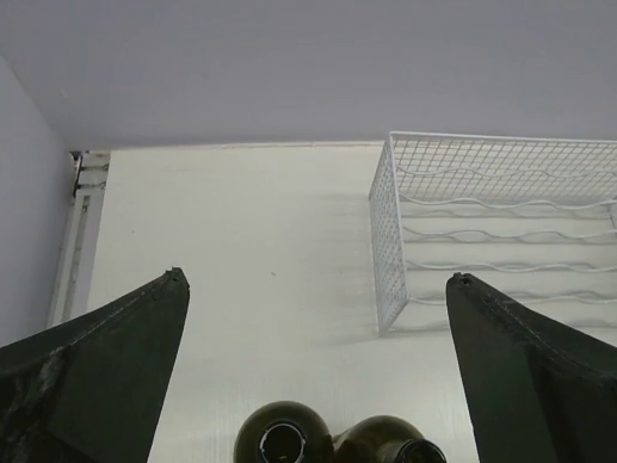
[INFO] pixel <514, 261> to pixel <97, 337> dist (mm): 617
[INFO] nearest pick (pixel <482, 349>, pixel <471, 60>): pixel <482, 349>
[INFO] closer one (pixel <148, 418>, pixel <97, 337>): pixel <97, 337>
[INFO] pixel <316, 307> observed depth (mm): 587
